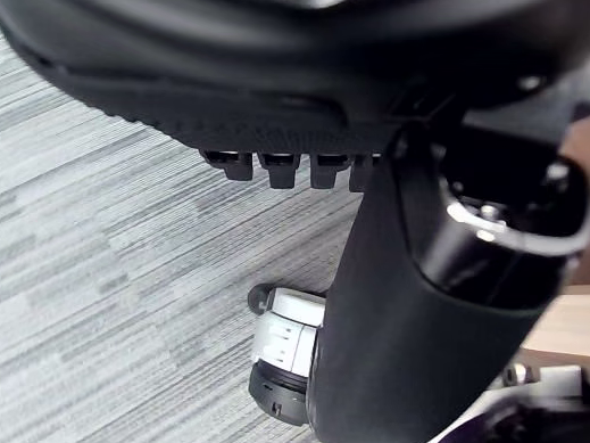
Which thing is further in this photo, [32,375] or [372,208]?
[32,375]

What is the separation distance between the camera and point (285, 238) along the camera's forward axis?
2.000 ft

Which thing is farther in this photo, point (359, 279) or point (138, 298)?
point (138, 298)

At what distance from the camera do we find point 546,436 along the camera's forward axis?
180 mm

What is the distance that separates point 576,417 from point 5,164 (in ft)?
2.514

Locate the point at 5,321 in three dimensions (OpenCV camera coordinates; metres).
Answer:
(-0.444, 0.153, 0.536)

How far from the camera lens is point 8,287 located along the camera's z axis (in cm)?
54.3

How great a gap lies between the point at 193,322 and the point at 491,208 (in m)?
0.581

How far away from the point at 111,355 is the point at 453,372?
24.01 inches

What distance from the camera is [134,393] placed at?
544 millimetres

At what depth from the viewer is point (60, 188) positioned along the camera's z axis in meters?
0.575

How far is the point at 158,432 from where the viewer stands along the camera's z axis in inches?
21.28

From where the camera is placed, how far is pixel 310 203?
2.055ft

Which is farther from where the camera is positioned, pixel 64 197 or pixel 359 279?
pixel 64 197

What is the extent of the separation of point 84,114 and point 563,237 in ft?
2.320

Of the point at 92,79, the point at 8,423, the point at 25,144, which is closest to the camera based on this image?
the point at 92,79

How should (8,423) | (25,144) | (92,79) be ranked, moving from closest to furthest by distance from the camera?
(92,79) → (8,423) → (25,144)

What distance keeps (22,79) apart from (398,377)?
77.2cm

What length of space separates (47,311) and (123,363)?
0.469 ft

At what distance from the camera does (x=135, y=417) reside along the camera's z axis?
0.540 m

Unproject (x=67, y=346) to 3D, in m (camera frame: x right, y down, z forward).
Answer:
(-0.352, 0.194, 0.542)

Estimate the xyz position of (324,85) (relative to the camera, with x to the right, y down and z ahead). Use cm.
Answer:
(0.4, -1.8, 4.4)

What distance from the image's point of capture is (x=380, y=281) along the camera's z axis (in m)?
0.060
